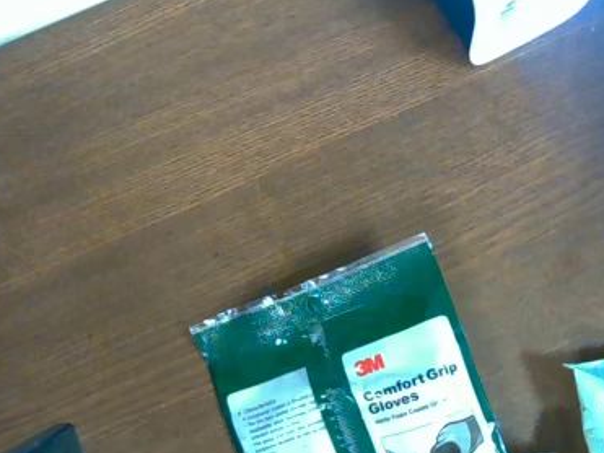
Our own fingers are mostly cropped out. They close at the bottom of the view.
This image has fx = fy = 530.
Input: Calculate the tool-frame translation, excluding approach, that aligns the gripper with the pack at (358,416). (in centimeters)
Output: 0.6 to the right / 11.9 down
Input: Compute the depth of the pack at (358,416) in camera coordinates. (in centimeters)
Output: 27.4
